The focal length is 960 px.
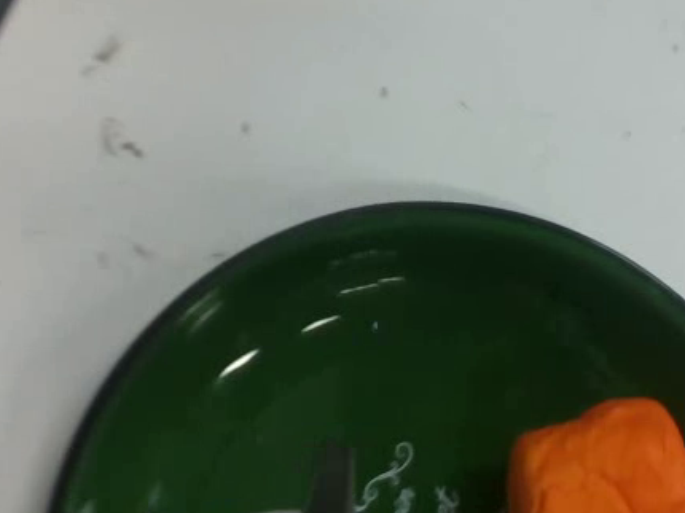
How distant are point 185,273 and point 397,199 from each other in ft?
0.260

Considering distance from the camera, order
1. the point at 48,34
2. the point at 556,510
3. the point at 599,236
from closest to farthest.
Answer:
the point at 556,510 < the point at 599,236 < the point at 48,34

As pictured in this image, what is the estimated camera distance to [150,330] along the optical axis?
30.2cm

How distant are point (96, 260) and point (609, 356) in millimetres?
179

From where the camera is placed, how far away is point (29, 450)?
31.9 cm

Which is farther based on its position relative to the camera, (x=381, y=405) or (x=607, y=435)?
(x=381, y=405)

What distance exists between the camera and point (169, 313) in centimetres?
30.3

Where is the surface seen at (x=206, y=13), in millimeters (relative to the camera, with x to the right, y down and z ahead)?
(-52, -93, 379)

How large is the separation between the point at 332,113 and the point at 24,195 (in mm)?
113

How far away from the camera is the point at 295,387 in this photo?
318 mm

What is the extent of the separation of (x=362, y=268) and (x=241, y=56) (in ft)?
0.345

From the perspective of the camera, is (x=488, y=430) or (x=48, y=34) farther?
(x=48, y=34)

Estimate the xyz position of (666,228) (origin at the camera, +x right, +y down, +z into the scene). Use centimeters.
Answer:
(11.6, -1.0, 34.0)

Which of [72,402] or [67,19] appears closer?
[72,402]

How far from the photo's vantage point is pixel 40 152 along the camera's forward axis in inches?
14.16

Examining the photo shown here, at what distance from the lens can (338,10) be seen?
0.378 metres

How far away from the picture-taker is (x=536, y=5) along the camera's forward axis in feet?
1.230

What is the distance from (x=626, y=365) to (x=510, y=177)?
3.25 inches

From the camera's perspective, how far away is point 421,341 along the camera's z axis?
321 millimetres

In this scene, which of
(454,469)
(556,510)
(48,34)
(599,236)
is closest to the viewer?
(556,510)

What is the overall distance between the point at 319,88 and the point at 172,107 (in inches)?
2.15

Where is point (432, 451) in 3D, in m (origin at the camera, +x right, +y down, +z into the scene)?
(0.029, 0.064, 0.312)

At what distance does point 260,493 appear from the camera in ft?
1.008
